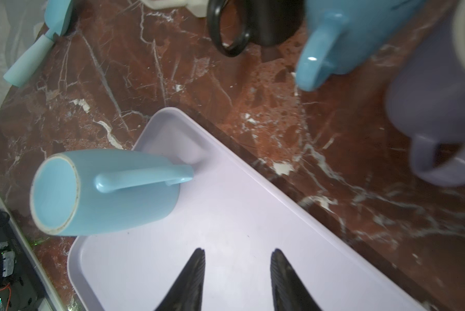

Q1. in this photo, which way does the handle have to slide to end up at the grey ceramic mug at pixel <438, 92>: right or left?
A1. right

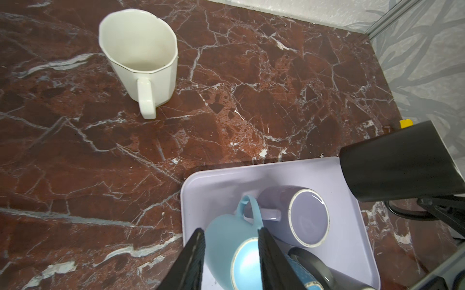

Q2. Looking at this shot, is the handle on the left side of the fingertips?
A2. yes

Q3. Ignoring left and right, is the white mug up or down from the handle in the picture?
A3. up

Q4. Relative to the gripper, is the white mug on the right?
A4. no

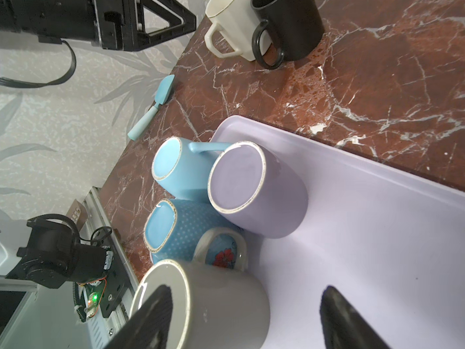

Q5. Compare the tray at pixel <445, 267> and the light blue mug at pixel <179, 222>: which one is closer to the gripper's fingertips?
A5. the light blue mug

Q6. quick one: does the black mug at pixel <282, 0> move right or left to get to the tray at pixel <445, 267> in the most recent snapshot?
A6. right

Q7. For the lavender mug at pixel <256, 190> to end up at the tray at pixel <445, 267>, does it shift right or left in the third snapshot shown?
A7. right

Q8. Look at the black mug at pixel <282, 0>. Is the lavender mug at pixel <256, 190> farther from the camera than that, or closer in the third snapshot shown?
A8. closer

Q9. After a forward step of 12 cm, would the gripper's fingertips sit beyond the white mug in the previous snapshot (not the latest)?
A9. no

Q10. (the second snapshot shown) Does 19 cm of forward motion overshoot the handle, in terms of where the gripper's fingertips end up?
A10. yes

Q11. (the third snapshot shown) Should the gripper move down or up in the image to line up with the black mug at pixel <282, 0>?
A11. up

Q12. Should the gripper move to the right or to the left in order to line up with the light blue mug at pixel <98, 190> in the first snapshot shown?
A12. left

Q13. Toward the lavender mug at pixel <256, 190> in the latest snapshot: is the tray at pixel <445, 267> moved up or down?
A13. up

